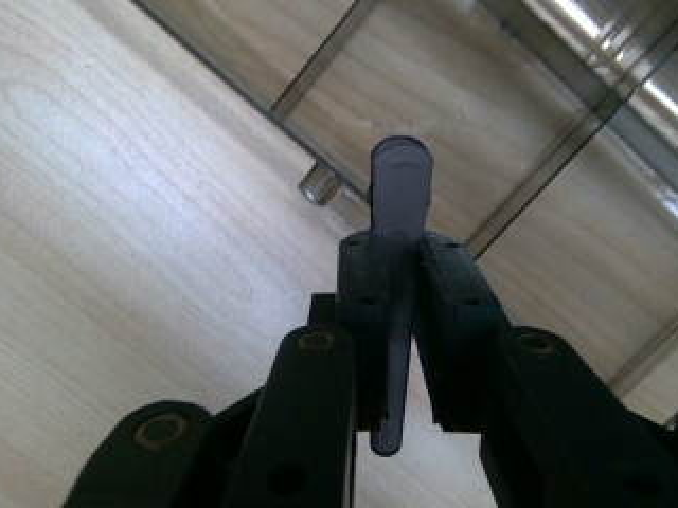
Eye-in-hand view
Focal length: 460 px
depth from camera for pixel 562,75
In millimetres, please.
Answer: 138
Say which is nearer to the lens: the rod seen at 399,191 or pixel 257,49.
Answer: rod seen at 399,191
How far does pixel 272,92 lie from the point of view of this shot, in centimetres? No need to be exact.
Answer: 15
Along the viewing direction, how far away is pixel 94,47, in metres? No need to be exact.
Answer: 0.15
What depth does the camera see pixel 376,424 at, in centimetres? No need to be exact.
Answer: 8
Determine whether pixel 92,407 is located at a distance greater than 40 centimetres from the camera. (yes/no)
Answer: No.
